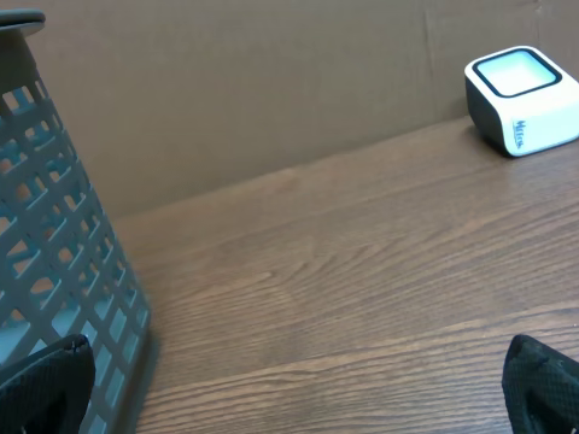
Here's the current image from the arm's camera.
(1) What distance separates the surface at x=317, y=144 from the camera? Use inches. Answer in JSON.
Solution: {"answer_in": 24.5}
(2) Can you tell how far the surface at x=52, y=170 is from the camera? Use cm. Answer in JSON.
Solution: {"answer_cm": 25.0}
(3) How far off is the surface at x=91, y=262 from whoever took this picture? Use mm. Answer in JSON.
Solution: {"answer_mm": 272}
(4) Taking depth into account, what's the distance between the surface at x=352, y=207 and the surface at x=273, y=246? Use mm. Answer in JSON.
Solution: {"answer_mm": 105}
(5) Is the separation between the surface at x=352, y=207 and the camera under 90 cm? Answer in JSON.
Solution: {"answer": true}
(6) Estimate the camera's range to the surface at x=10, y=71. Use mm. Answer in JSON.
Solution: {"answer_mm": 226}
